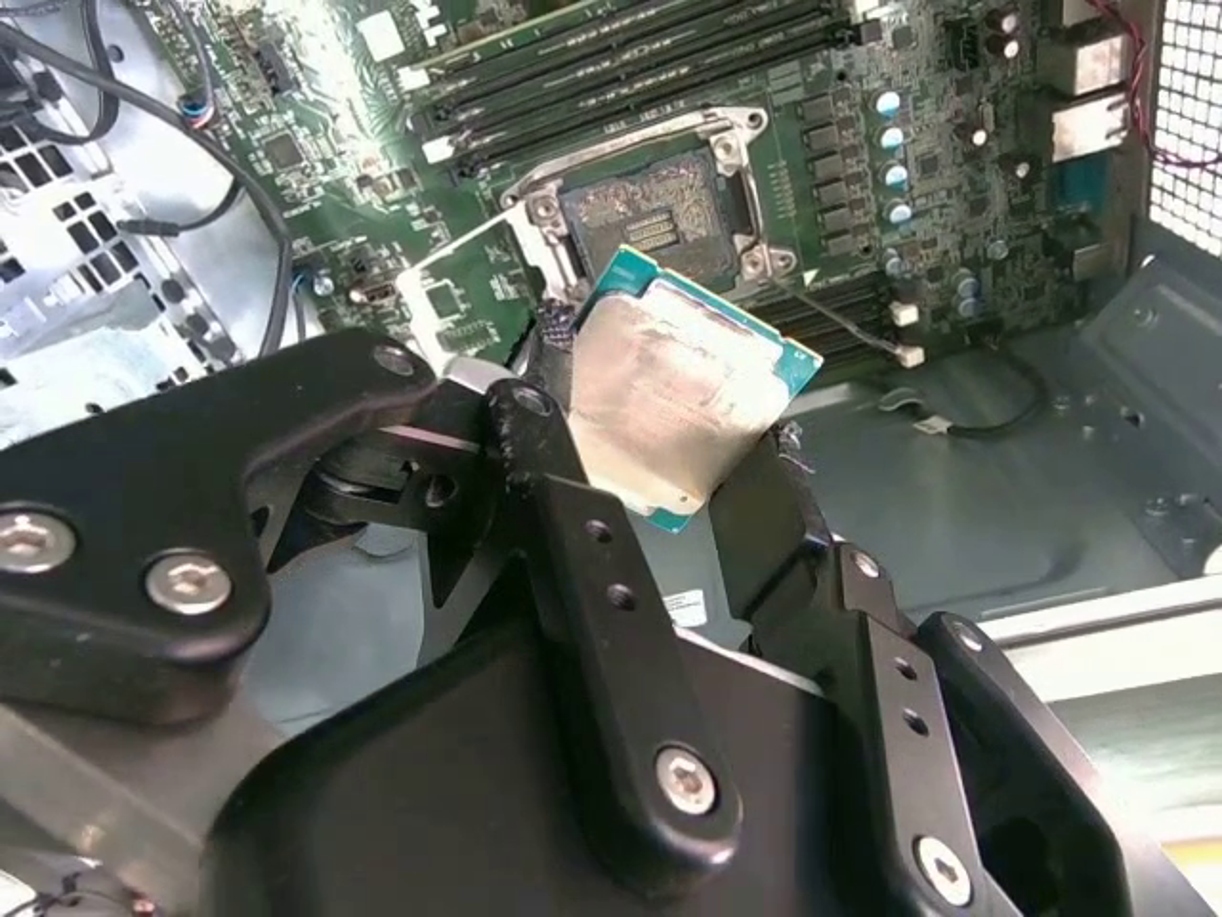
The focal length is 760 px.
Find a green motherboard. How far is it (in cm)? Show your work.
Position in the image: (837, 151)
Endpoints: (268, 189), (1104, 189)
Size in pixels = 1104 − 268 = 836 px
True size ≈ 31.1 cm
Depth = focal length × true size / size in pixels = 760 × 31.1 / 836 = 28.3 cm
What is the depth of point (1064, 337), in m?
0.307
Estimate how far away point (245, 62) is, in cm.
26.3
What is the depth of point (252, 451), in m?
0.076
